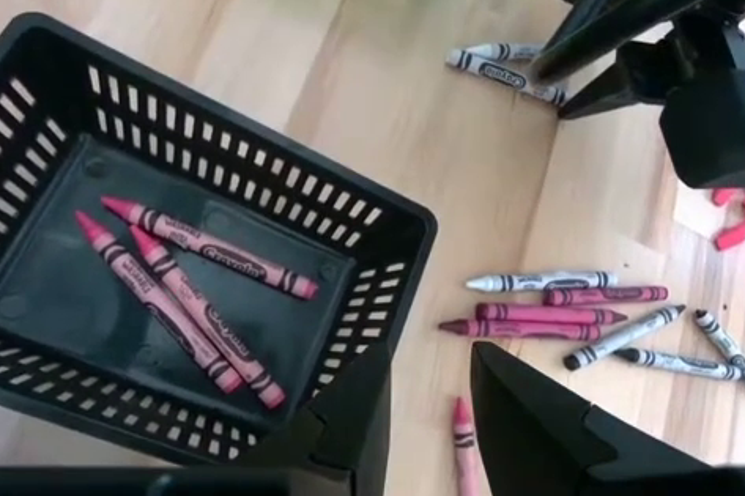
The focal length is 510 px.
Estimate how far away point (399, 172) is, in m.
0.254
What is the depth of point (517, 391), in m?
0.081
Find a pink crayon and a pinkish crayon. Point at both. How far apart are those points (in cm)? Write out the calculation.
Pink crayon: at (158, 259), depth ≈ 20.2 cm
Pinkish crayon: at (218, 251), depth ≈ 21.0 cm
Difference across the image ≈ 2.1 cm
Depth difference = 21.0 − 20.2 = 0.8 cm
Total distance = √(difference across the image² + depth difference²) = √(2.1² + 0.8²) = 2.2 cm
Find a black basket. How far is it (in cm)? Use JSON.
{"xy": [66, 128], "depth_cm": 19.6}
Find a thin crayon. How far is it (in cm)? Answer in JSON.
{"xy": [707, 323], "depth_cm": 29.8}
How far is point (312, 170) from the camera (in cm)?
18.7
